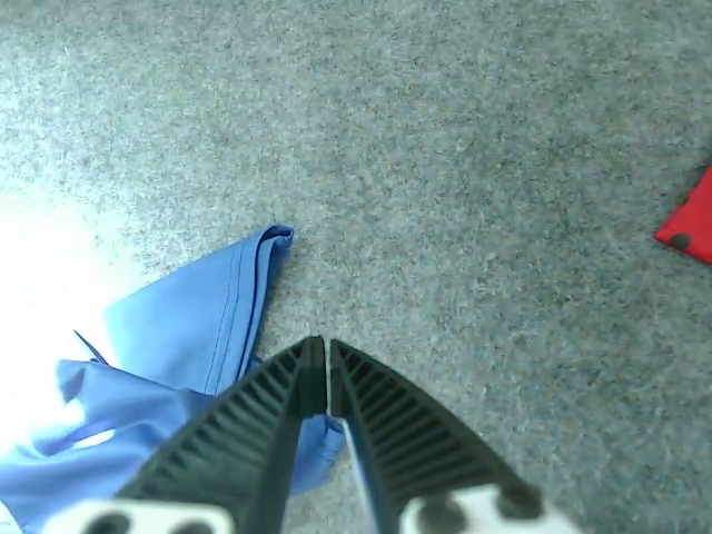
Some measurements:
How far off is the blue shirt at (189, 322) from whoever took this picture in metres?
Answer: 0.307 m
Estimate the camera's range to pixel (355, 344). Give it in metres.
Answer: 0.301 m
I need to know which is nearer the camera, pixel (195, 261) or pixel (58, 442).
Answer: Pixel (58, 442)
pixel (156, 139) further than 0.79 m from cam
Reply YES or NO.
Answer: NO
